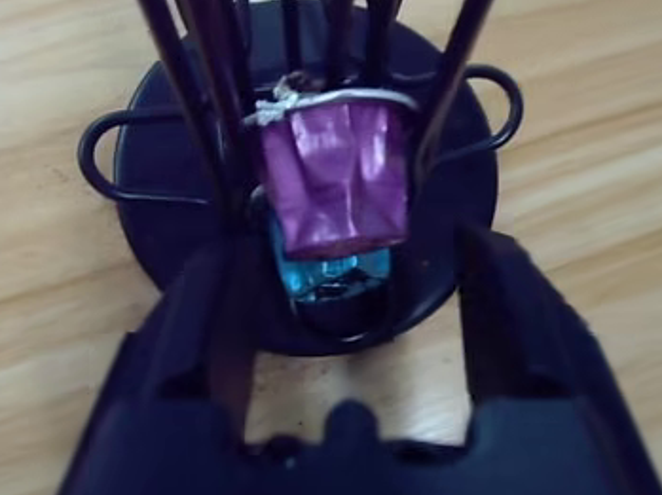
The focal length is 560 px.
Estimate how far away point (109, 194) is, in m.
0.151
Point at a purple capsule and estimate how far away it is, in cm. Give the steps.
Pixel: (332, 179)
Opposite edges: (337, 90), (337, 258)
Size in the image = 258 − 90 = 168 px
Physical size ≈ 2.9 cm
Depth = focal length × physical size ÷ size in the image = 560 × 2.9 ÷ 168 = 9.7 cm
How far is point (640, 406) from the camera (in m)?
0.161
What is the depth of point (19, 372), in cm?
15.1
